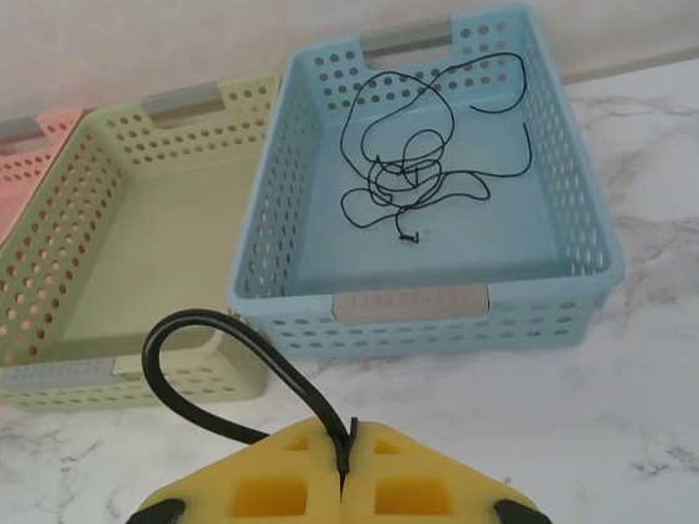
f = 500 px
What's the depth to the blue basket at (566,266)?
The distance between the lens and the blue basket at (566,266) is 32.9 centimeters.
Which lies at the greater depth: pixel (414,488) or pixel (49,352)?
In terms of distance to the camera, between pixel (414,488) and pixel (49,352) the larger belongs to pixel (49,352).
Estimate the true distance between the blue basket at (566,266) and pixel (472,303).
Measured point to point, the blue basket at (566,266) and pixel (472,303) are 12.0 centimeters apart.
